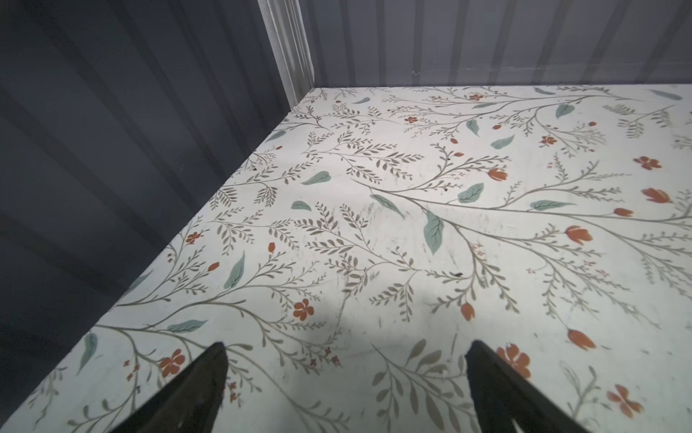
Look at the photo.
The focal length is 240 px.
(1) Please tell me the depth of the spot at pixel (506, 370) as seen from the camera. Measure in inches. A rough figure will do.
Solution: Estimated at 3 in.
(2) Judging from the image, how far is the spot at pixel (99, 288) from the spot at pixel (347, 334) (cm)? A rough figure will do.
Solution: Roughly 25 cm.
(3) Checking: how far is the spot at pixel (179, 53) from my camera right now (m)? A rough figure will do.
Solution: About 0.27 m from the camera.
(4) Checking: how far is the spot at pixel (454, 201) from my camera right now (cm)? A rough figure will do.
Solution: Somewhere near 21 cm.
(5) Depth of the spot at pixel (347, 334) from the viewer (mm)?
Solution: Approximately 155 mm.
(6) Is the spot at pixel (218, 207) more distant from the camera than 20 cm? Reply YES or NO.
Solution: YES
